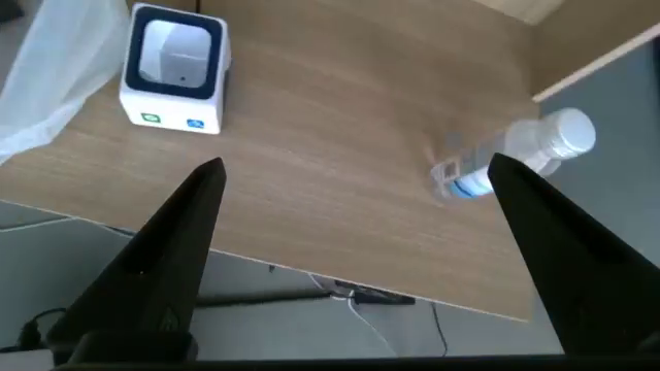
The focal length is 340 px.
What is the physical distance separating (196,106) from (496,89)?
0.443 metres

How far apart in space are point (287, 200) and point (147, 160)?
0.163 meters

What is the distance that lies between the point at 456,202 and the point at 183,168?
35.6 centimetres

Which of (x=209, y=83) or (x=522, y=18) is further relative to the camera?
(x=522, y=18)

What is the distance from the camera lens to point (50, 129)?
35.0cm

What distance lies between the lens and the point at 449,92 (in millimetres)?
505

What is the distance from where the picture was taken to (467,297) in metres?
0.442

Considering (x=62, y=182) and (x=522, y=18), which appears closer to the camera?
(x=62, y=182)

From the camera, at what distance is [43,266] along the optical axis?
34.87 inches

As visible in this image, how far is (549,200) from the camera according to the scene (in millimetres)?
96

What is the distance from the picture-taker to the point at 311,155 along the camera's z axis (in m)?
0.430

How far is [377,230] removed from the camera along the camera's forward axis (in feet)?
1.413

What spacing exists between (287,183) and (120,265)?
33.8cm

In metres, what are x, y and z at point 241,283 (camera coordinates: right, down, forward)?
(-0.266, 0.305, 1.019)

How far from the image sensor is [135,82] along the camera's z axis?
33.4 cm

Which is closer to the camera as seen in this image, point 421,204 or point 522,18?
point 421,204

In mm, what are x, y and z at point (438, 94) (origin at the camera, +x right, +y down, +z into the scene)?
(162, -132, 499)

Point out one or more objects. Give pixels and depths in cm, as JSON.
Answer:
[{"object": "white cap", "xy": [572, 131], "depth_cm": 28.9}, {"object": "label", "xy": [469, 184], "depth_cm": 39.9}]
